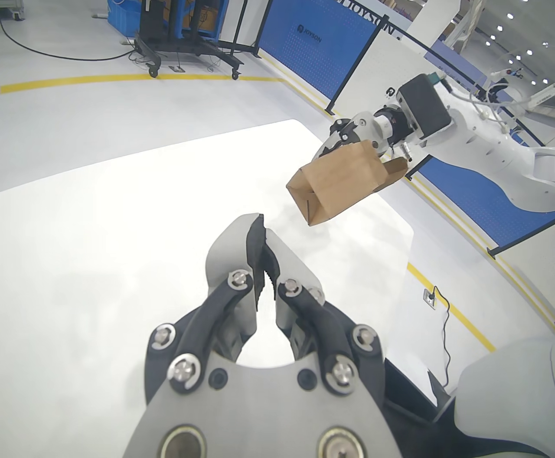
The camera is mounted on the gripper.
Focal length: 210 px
which farther the surface at <143, 331> vs the surface at <142, 57>:
the surface at <142, 57>
far object the surface at <139, 122> vs the surface at <127, 250>:
the surface at <139, 122>
d(the surface at <119, 31>, the surface at <143, 331>):
3.10 m
the surface at <119, 31> range from camera:
1.94 m
the surface at <246, 305> z-depth:
0.09 m
